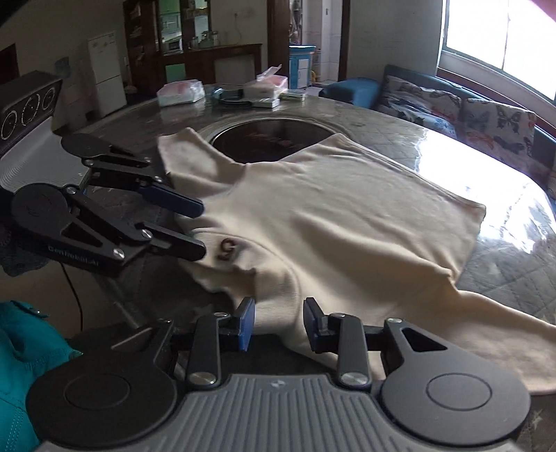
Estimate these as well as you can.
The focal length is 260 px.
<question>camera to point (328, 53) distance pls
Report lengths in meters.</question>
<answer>3.505 meters</answer>
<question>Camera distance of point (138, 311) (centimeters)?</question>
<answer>19.1 centimeters</answer>
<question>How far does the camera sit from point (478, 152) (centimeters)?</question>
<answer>45.4 centimeters</answer>
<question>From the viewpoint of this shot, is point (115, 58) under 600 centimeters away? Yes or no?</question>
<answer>yes</answer>
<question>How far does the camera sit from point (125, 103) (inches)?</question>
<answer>125.9 inches</answer>
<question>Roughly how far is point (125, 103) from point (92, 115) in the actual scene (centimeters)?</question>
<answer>63.4 centimeters</answer>
